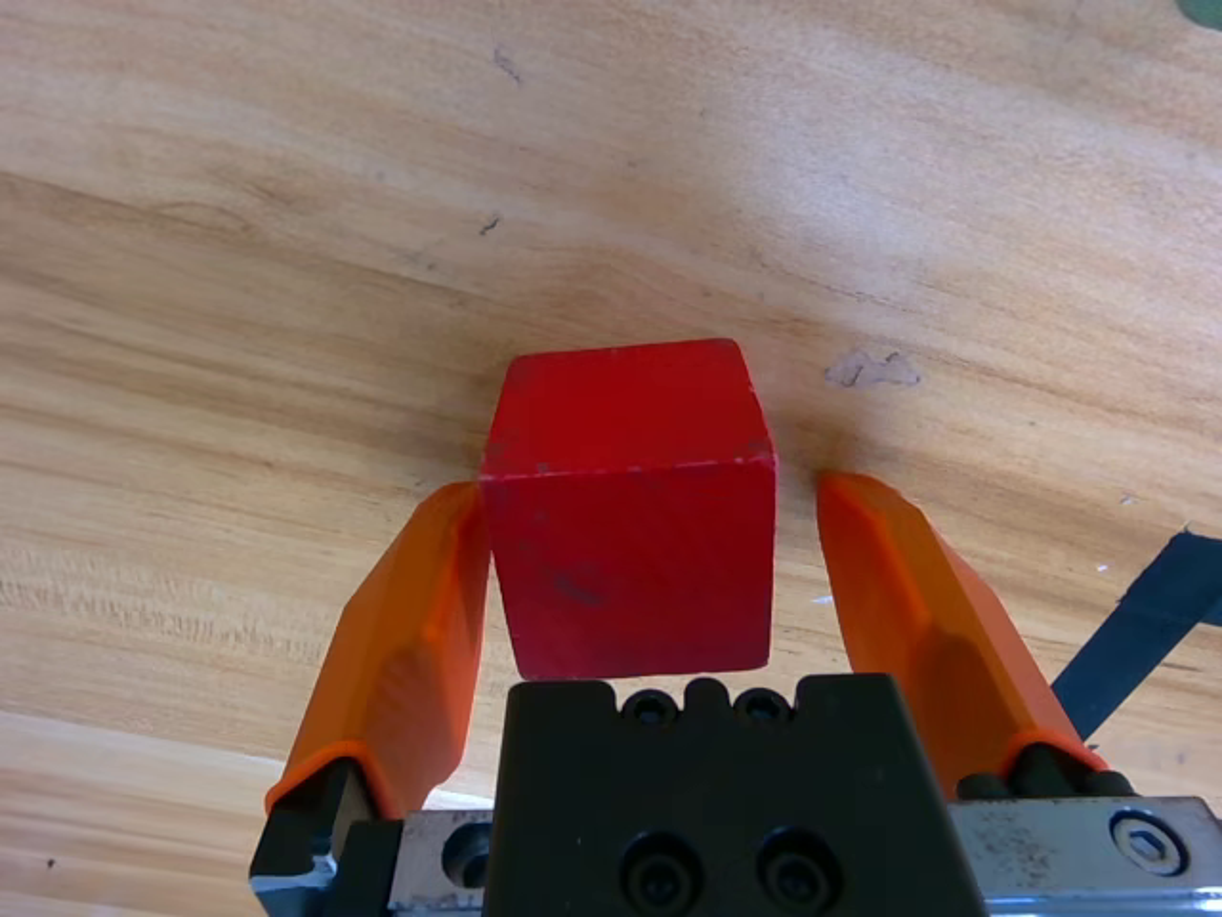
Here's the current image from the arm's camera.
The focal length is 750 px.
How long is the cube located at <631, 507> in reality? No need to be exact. About 5 cm.
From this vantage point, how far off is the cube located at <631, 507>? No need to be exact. 10 cm or so.
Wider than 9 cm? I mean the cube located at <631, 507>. no
